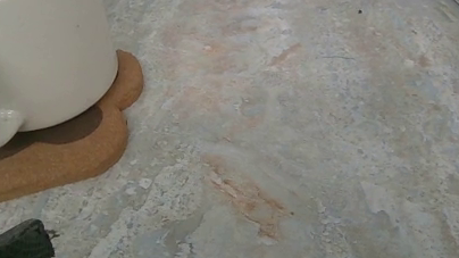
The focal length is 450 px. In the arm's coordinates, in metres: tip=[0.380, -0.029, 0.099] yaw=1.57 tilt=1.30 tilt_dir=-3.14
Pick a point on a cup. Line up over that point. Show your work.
Cup: pixel (11, 22)
Where the gripper would land: below the picture
Gap right in the picture ~ -0.104 m
Gap up in the picture ~ 0.104 m
Picture right, in the arm's axes = (cos(yaw), sin(yaw)) = (cos(1.57), sin(1.57)) = (0.001, 1.000)
Picture up, in the arm's axes = (-sin(yaw), cos(yaw)) = (-1.000, 0.001)
Move = gap right * picture right + gap up * picture up = -0.104 * (0.001, 1.000) + 0.104 * (-1.000, 0.001) = (-0.104, -0.104) m
New position = tip + move = (0.380, -0.029) + (-0.104, -0.104) = (0.276, -0.133) m
Length of the move = sqrt((-0.104)**2 + (-0.104)**2) = 0.147 m
Lined up to begin with (within 0.02 m)? 0.147 >= 0.02, so no
